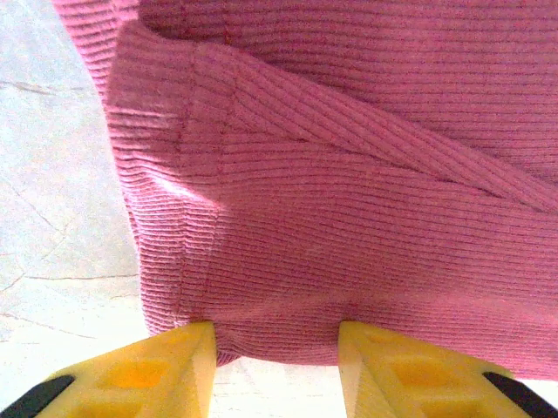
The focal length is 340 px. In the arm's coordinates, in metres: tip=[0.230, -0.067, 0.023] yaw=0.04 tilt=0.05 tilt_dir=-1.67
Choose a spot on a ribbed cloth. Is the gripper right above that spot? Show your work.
Ribbed cloth: pixel (332, 161)
Going straight down, the gripper lands at: (276, 338)
Gap right in the picture ≈ 0.011 m
Gap up in the picture ≈ 0.052 m
Picture right, in the arm's axes = (cos(yaw), sin(yaw)) = (cos(0.04), sin(0.04)) = (0.999, 0.040)
Picture up, in the arm's axes = (-sin(yaw), cos(yaw)) = (-0.040, 0.999)
Move = gap right × picture right + gap up × picture up = 0.011 × (0.999, 0.040) + 0.052 × (-0.040, 0.999) = (0.009, 0.052) m
New position = tip + move = (0.230, -0.067) + (0.009, 0.052) = (0.239, -0.015) m
Length of the move = √(0.009² + 0.052²) = 0.053 m
Lined up (within 0.02 m)? 0.053 ≥ 0.02, so no
